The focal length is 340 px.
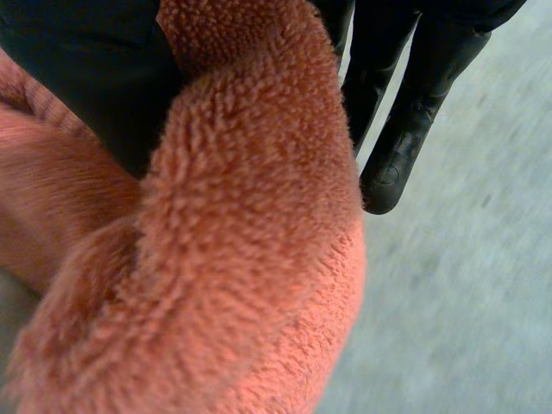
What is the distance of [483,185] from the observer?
0.445m

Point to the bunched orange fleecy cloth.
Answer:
[241,259]

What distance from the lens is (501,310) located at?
17.66 inches

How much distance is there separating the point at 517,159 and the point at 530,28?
0.168 meters

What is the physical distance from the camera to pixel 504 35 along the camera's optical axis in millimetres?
436

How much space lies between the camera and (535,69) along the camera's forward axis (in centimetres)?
43.3

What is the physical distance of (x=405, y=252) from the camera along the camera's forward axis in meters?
0.459

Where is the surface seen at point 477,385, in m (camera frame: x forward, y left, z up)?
(0.456, -0.277, -0.245)

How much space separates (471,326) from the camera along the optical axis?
0.454 metres

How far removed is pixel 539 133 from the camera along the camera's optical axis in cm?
43.5

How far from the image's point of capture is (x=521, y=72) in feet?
1.426

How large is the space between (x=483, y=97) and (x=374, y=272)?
0.271 m

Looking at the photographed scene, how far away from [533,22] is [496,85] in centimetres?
8.9

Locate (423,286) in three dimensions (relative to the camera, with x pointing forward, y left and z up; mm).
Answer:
(458, -203, -112)

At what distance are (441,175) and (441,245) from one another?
93mm
